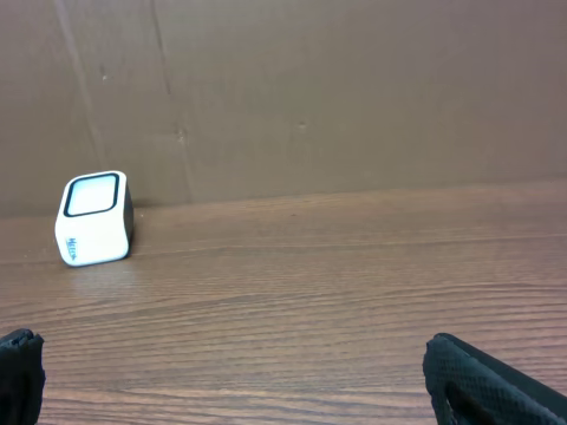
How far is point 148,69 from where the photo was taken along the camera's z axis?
55.0 cm

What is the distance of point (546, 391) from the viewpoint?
7.1 cm

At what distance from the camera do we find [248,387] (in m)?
0.304

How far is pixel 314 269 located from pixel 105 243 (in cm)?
26.9

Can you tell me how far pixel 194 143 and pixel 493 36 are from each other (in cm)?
44.0

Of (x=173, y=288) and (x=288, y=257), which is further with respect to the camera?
(x=288, y=257)

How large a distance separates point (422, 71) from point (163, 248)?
0.434 m

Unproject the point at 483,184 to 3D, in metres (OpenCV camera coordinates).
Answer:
(0.304, -0.043, 0.619)

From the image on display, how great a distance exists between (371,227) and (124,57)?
0.431 m

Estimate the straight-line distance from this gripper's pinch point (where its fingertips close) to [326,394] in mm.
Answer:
232

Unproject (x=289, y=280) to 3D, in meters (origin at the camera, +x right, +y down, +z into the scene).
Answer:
(0.006, 0.075, 0.430)

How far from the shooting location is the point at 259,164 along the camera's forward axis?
615mm

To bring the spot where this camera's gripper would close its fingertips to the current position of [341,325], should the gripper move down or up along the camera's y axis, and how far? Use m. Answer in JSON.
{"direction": "down", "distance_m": 0.070}

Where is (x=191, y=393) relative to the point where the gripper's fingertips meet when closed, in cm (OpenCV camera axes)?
(-6.3, 11.1, 20.7)

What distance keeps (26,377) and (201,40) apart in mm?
535

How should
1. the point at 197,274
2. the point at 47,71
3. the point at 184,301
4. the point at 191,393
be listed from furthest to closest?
the point at 47,71
the point at 197,274
the point at 184,301
the point at 191,393

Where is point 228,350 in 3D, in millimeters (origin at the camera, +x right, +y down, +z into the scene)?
(-50, 124, 342)

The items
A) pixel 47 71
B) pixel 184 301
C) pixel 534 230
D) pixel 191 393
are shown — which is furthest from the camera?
pixel 47 71

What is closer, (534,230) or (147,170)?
(534,230)

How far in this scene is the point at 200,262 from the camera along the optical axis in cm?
47.4

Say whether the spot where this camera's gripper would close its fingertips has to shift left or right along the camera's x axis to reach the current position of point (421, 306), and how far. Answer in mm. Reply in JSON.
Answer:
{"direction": "right", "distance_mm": 140}

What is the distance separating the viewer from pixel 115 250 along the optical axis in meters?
0.484

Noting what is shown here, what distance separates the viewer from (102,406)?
0.293 meters

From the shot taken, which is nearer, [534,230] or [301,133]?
[534,230]

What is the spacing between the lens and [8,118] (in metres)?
0.583

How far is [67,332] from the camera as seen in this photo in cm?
37.0

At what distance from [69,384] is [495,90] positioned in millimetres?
628
